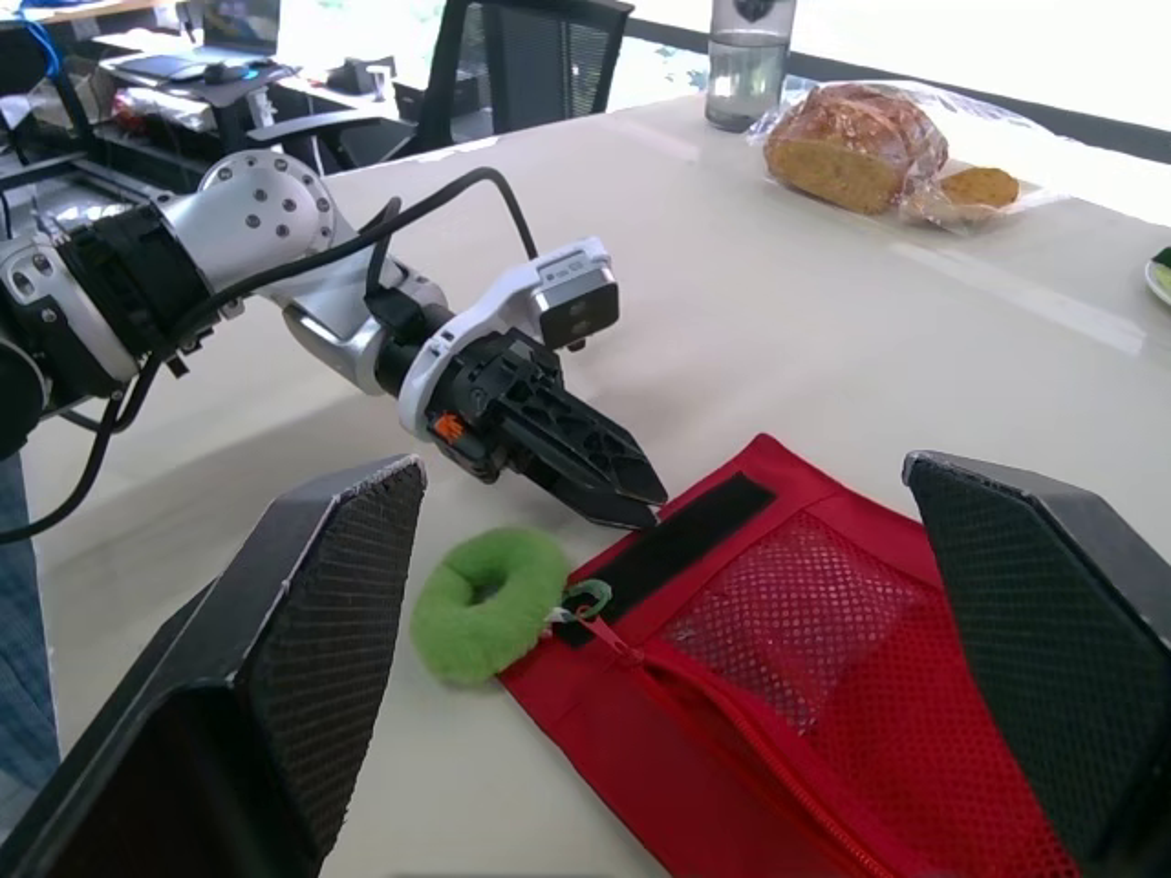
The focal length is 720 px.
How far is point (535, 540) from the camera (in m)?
0.30
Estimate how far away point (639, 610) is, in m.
0.28
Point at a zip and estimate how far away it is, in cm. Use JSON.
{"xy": [604, 631], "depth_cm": 27.5}
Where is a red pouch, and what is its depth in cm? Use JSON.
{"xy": [771, 705], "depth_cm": 25.1}
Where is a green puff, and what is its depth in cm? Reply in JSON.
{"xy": [465, 641], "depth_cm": 27.0}
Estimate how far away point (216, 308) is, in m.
0.31
